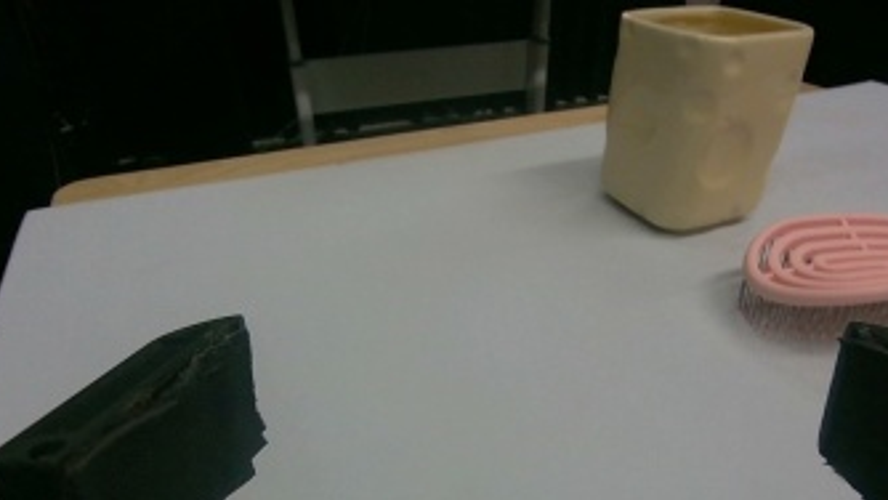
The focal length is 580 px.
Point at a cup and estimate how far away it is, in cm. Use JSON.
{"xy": [708, 65], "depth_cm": 28.6}
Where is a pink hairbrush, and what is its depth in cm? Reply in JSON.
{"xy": [838, 269], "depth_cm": 26.5}
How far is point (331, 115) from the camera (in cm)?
170.3
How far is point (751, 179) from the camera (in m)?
0.339
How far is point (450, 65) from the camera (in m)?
1.736
